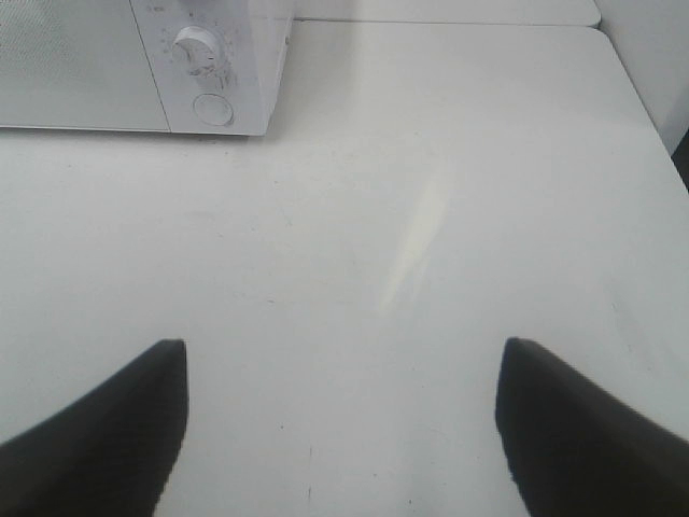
gripper right or left of the microwave @ 115,65?
Right

What's the horizontal direction, as seen in this image, that the button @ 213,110 should be moved to line up with the gripper?
Right

